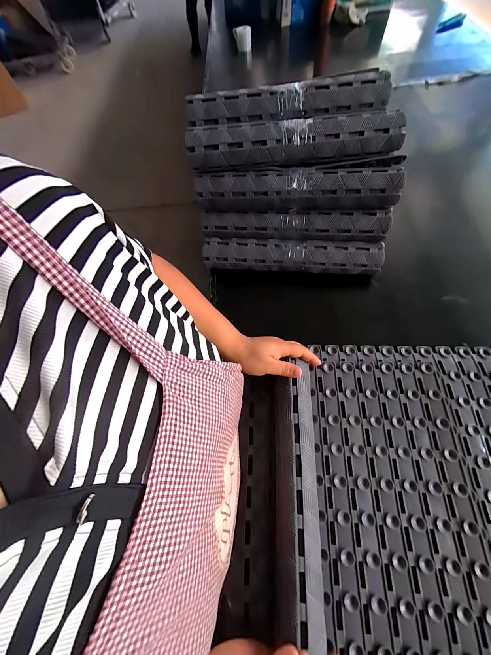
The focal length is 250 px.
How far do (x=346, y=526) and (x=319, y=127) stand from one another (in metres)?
0.66

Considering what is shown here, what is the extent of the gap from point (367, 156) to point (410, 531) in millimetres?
634

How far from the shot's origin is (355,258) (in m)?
0.53

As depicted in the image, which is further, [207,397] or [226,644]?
[226,644]

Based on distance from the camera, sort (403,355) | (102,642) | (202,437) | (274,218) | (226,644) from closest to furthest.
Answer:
(102,642) → (202,437) → (226,644) → (403,355) → (274,218)

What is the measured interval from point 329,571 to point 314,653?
3.27 inches

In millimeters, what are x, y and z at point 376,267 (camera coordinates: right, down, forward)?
(286, -130, 535)

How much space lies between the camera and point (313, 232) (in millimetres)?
527

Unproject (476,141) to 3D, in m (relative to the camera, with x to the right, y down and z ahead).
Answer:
(0.755, -0.606, 0.799)

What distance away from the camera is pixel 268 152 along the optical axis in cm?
46.3

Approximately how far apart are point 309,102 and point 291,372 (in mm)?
515

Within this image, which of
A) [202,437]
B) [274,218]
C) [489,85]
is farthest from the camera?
[489,85]

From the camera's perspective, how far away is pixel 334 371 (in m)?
0.46

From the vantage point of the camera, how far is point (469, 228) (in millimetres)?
687

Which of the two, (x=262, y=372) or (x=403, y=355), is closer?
(x=262, y=372)

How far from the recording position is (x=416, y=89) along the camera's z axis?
860 mm

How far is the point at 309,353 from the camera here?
424mm

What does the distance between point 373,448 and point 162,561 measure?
195 millimetres

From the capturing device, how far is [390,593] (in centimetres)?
33.5

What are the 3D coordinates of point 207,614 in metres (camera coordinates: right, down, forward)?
(-0.031, 0.238, 0.203)

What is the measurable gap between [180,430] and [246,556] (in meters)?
0.30

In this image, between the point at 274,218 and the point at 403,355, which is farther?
the point at 274,218

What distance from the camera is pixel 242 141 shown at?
0.45 meters
